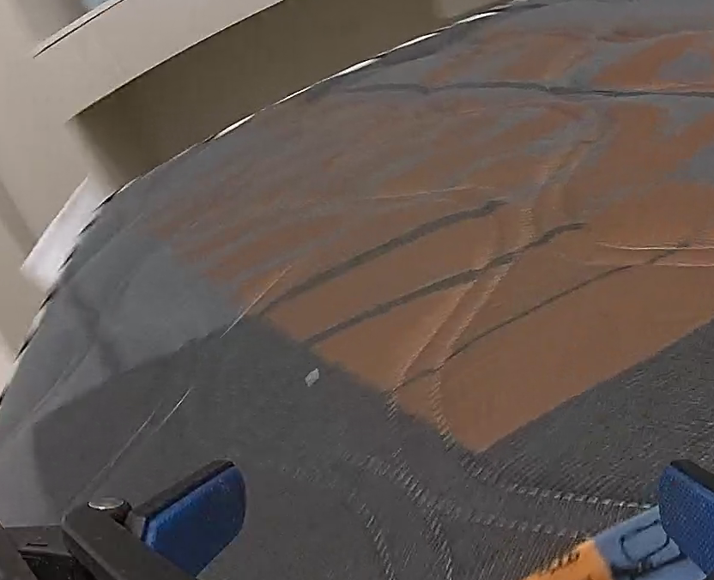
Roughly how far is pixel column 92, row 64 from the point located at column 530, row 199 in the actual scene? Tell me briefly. Roughly 1.317 m in a straight line.
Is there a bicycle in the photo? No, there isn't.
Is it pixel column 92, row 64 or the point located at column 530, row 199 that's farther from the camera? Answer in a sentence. Pixel column 92, row 64 is farther.
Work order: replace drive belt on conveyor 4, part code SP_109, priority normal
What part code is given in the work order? SP_109
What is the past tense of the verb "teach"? The past tense of "teach" is "taught".
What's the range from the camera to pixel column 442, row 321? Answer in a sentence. That's 0.371 m.
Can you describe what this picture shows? A gripper with padded fingers is held over a wide grey and orange-brown surface with creases and dark streaks, and part of an orange and blue item shows at the bottom right.
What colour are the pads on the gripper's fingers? The pads are blue.
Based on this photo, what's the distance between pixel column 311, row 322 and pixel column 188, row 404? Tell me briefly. Around 0.100 m.
